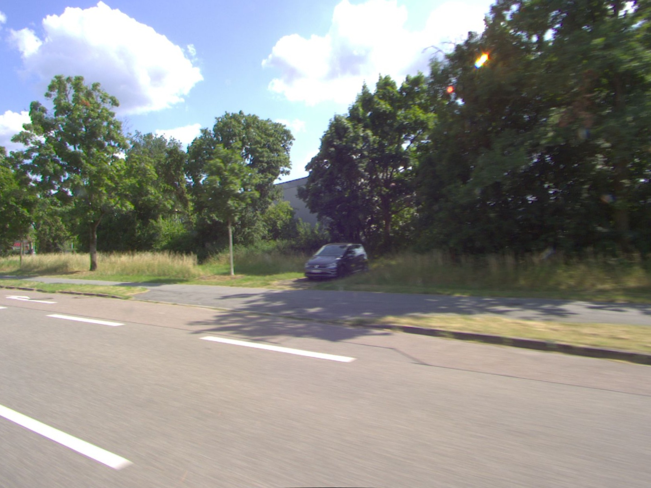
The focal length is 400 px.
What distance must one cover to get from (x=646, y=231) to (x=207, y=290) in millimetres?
16684

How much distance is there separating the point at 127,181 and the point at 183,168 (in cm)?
1325

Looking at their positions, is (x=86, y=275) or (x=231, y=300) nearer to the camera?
(x=231, y=300)

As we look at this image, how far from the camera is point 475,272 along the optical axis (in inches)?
624

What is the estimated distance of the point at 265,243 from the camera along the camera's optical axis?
1485 inches

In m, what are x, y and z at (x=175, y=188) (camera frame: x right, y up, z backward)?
(-16.46, 5.87, -43.91)

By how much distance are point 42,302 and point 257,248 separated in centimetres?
2137

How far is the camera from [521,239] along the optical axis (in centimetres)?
1876

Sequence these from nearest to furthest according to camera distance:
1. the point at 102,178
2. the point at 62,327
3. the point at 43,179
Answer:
the point at 62,327, the point at 102,178, the point at 43,179

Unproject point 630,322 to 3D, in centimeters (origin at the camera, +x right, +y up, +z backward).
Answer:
(594, -147, -771)

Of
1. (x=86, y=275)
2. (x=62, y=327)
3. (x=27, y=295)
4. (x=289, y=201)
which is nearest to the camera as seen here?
(x=62, y=327)

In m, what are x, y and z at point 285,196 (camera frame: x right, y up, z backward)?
(-5.01, 5.67, -49.30)

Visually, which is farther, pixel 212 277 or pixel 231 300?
pixel 212 277

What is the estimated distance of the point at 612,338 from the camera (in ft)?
21.5

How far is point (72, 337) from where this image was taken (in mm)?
7422

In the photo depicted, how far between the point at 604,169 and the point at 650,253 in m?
3.55

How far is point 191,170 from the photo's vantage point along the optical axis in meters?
36.3

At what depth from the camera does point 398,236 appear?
92.4ft

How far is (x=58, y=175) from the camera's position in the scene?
2688 centimetres

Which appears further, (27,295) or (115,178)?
(115,178)

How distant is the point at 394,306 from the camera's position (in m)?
10.6

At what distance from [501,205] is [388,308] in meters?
8.66

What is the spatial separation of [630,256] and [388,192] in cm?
1531
